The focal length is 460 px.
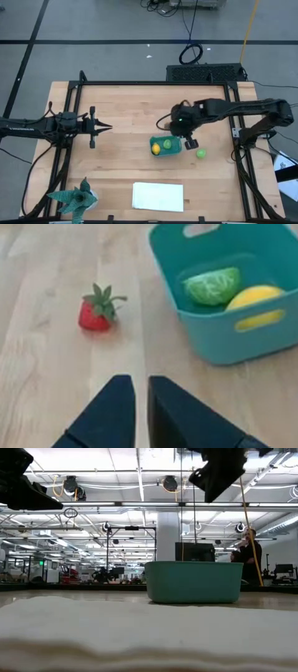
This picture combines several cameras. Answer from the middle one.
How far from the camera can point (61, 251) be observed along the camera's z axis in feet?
1.832

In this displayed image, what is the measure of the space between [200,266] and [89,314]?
0.112m

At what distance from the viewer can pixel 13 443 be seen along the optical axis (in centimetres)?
34.7

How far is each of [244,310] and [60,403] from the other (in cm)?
16.1

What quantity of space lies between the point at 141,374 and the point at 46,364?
9.3 centimetres

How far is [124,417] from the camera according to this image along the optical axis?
0.272ft

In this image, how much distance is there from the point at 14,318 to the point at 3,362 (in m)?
0.066

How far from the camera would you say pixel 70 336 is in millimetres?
428

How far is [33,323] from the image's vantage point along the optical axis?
46.0 centimetres

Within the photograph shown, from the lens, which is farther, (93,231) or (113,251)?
(93,231)

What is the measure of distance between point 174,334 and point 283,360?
92 millimetres

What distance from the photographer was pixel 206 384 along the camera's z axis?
0.344 meters

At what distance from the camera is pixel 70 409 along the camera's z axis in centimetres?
35.8

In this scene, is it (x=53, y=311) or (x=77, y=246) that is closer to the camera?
(x=53, y=311)

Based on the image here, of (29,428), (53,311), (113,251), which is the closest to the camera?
(29,428)

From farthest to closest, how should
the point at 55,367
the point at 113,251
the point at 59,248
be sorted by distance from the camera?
1. the point at 59,248
2. the point at 113,251
3. the point at 55,367

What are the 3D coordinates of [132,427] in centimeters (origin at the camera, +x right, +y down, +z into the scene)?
(-0.3, 1.6, 8.0)

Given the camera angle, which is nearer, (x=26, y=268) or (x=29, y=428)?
(x=29, y=428)

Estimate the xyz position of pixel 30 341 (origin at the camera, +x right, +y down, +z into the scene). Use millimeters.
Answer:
(-115, 5, 438)

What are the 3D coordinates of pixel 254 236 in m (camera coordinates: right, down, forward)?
(0.092, -0.089, 0.419)

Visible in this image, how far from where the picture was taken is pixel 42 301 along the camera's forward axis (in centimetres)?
48.6

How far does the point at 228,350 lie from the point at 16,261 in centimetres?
34.2

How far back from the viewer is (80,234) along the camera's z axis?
1.900 ft
